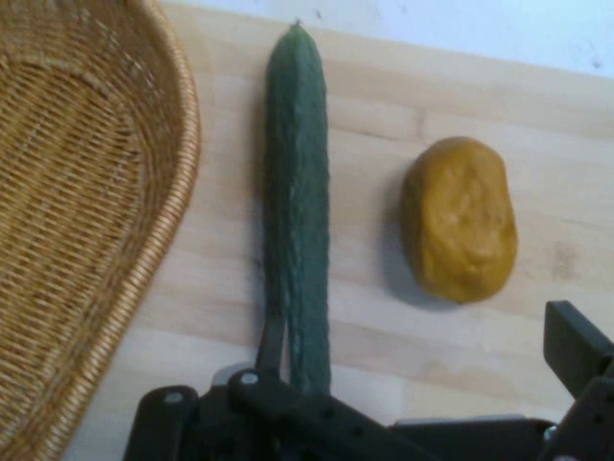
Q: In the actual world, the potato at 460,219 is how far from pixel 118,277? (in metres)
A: 0.193 meters
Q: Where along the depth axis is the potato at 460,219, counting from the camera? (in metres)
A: 0.306 meters
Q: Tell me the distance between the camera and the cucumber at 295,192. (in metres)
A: 0.322 meters
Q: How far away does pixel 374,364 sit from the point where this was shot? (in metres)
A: 0.329 meters
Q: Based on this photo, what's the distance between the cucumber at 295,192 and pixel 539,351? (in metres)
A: 0.166 meters
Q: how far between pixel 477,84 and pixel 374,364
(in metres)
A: 0.193 meters
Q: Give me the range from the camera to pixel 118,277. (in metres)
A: 0.334 meters
